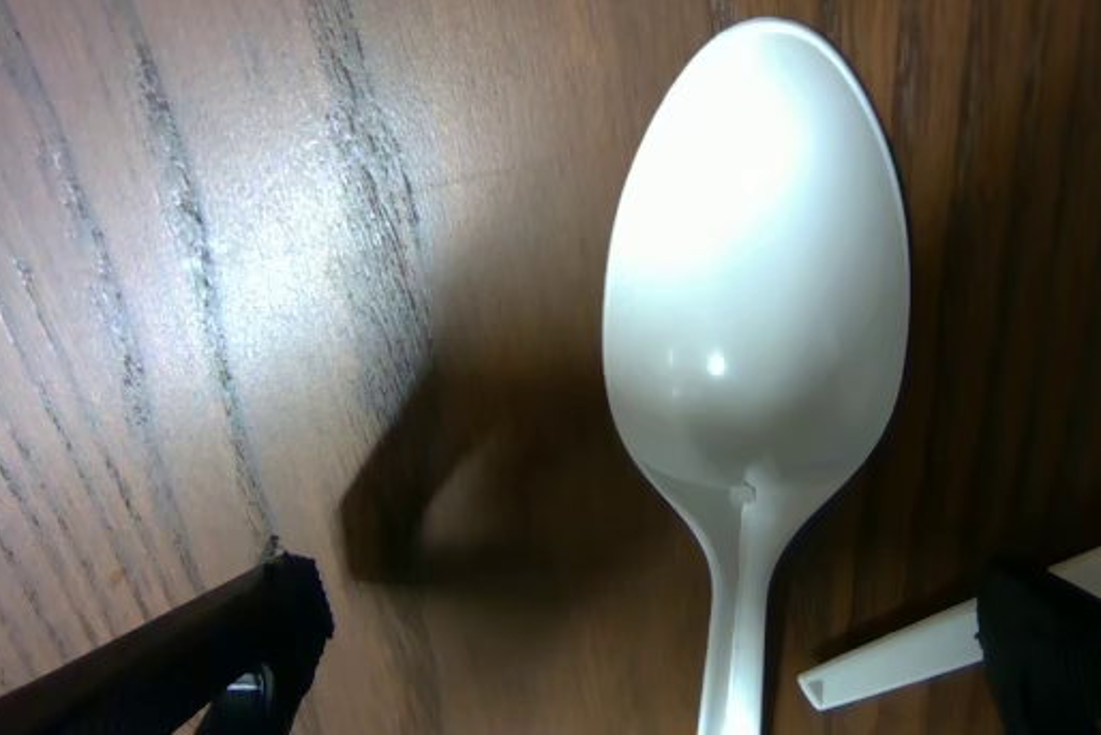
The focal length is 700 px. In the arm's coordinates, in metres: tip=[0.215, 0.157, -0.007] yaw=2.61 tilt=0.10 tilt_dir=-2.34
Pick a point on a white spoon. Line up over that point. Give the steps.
White spoon: pixel (759, 249)
Going straight down, the gripper lands at: (635, 562)
Gap right in the picture ~ 0.014 m
Gap up in the picture ~ 0.047 m
Picture right, in the arm's axes = (cos(yaw), sin(yaw)) = (cos(2.61), sin(2.61)) = (-0.862, 0.507)
Picture up, in the arm's axes = (-sin(yaw), cos(yaw)) = (-0.507, -0.862)
Move = gap right * picture right + gap up * picture up = 0.014 * (-0.862, 0.507) + 0.047 * (-0.507, -0.862) = (-0.036, -0.033) m
Target = tip + move = (0.215, 0.157) + (-0.036, -0.033) = (0.179, 0.124) m
Length of the move = sqrt((-0.036)**2 + (-0.033)**2) = 0.049 m
Lined up already (within 0.02 m)? 0.049 >= 0.02, so no
